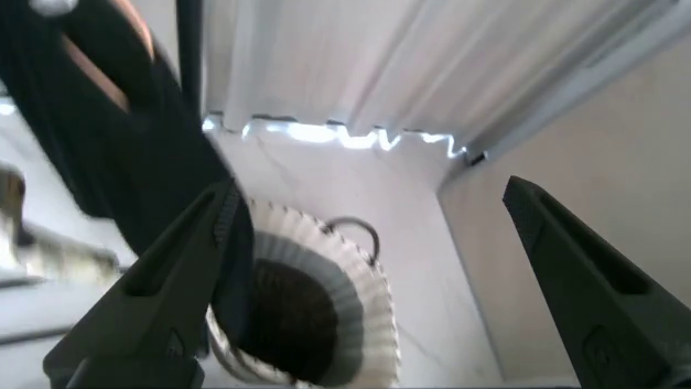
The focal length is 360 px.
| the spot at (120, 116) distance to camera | 0.251 meters |
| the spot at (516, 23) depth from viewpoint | 1.157 meters |
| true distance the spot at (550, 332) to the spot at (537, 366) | 0.139 meters |
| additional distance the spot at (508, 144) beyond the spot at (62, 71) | 1.104 meters |
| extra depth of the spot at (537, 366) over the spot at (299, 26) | 0.174 meters |
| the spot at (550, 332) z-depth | 1.167 meters |
